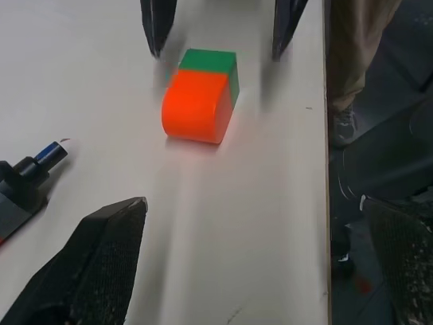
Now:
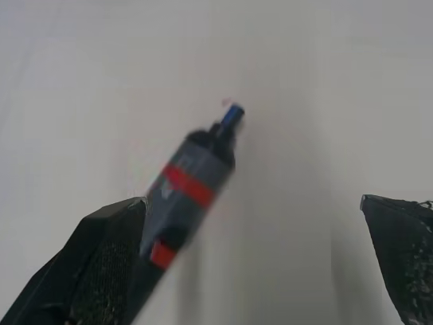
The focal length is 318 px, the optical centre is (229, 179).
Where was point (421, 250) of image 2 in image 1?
on the gripper
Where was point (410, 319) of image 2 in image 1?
on the gripper
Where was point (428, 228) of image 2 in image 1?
on the gripper
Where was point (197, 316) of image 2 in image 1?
out of view
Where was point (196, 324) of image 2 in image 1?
out of view
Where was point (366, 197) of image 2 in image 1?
on the gripper
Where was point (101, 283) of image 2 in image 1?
on the gripper
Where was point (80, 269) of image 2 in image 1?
on the gripper
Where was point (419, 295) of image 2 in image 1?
on the gripper
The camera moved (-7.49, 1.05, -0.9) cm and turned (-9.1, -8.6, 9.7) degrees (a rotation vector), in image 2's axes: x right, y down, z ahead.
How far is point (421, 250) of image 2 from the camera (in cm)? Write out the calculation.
In image 1: it moves with the camera, so can't triangulate
Depth ~ 7.1 cm
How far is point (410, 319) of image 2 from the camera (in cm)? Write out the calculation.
In image 1: it moves with the camera, so can't triangulate
Depth ~ 7.6 cm
